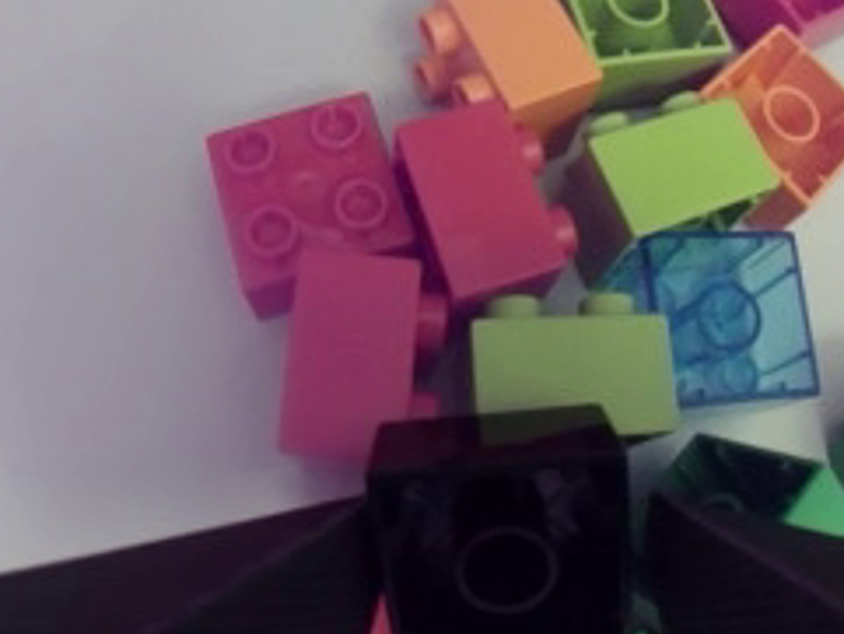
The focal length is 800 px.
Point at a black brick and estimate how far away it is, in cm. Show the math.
Location: (495, 527)
Edge pixels: (371, 559), (629, 534)
Size in pixels = sqrt((629 - 371)^2 + (559 - 534)^2) = 259 px
Real size ≈ 3.3 cm
Distance = focal length * real size / size in pixels = 800 * 3.3 / 259 = 10.2 cm
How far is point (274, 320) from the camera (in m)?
0.146
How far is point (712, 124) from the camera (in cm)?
13.8
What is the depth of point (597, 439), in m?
0.099
